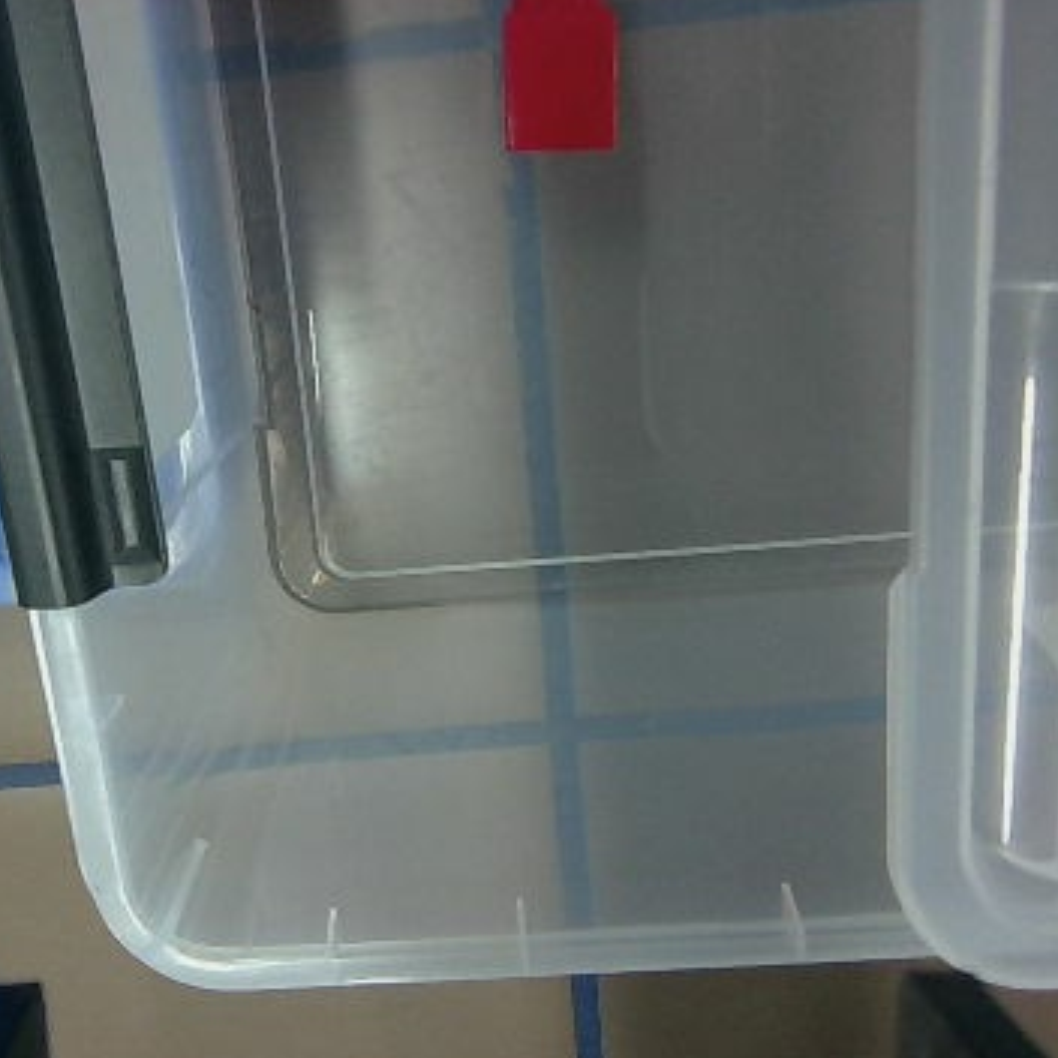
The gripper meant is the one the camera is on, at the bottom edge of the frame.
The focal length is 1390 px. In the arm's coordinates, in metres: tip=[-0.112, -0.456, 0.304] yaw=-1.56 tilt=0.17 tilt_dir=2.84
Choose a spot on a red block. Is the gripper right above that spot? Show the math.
Red block: at (560, 34)
Spot straight below the gripper: (449, 424)
Offset right in the picture ≈ 0.030 m
Offset up in the picture ≈ 0.118 m
Picture right, in the arm's axes = (cos(yaw), sin(yaw)) = (cos(-1.56), sin(-1.56)) = (0.011, -1.000)
Picture up, in the arm's axes = (-sin(yaw), cos(yaw)) = (1.000, 0.011)
Move = offset right · picture right + offset up · picture up = 0.030 · (0.011, -1.000) + 0.118 · (1.000, 0.011) = (0.118, -0.029) m
Goal = tip + move = (-0.112, -0.456) + (0.118, -0.029) = (0.006, -0.485) m
Length of the move = √(0.118² + (-0.029)²) = 0.122 m
Lined up (within 0.02 m)? 0.122 ≥ 0.02, so no
